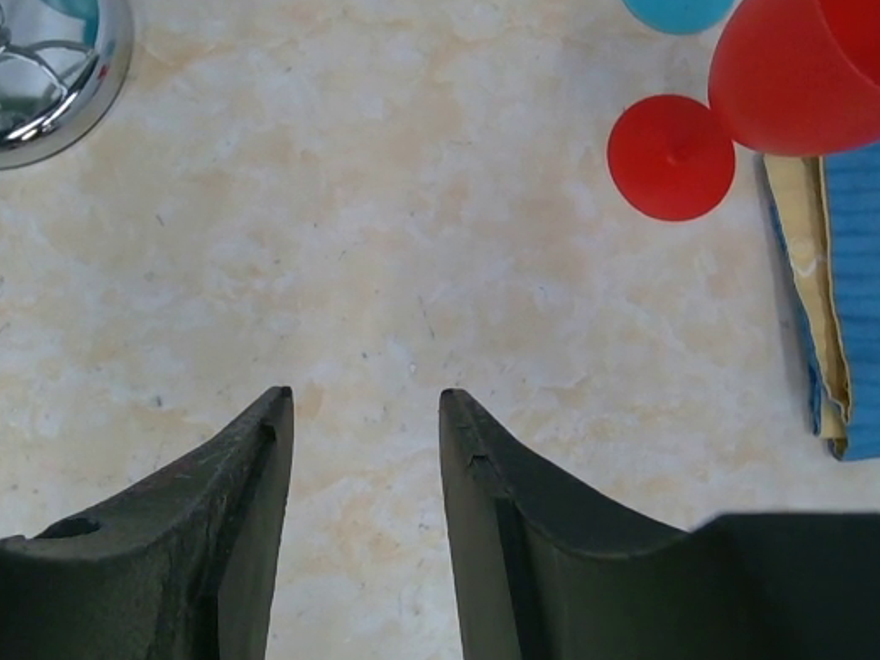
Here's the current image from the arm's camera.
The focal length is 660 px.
Euclidean distance to the blue disc at (674,0) from fingertips - 357 mm
Euclidean distance to the blue cloth at (877,179) from fingertips - 351 mm
